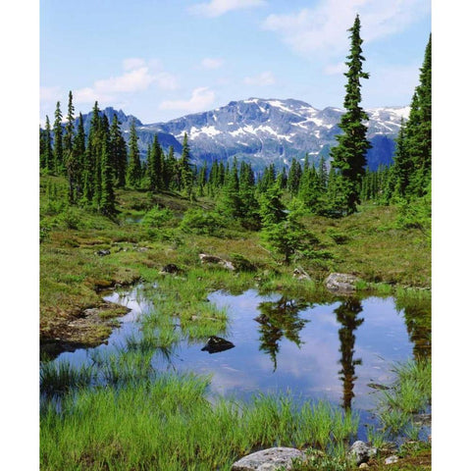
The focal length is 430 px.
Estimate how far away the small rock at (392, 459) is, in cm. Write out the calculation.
Edges: (384, 461), (399, 457)
True span ≈ 21.1 cm
Apparent span = √((399 - 384)² + (461 - 457)²) = 16 px
Depth = focal length · true span / apparent span = 430 · 21.1 / 16 = 567.1 cm
